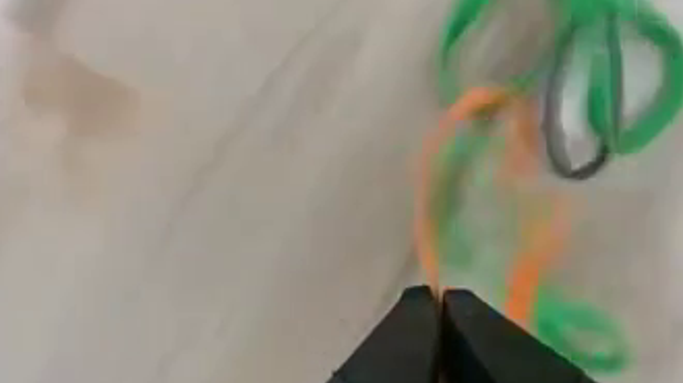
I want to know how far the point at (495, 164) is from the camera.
Somewhere near 16.8 centimeters.

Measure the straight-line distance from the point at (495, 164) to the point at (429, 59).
I get 3.1 centimeters.

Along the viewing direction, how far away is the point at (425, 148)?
Its depth is about 16.8 centimeters.

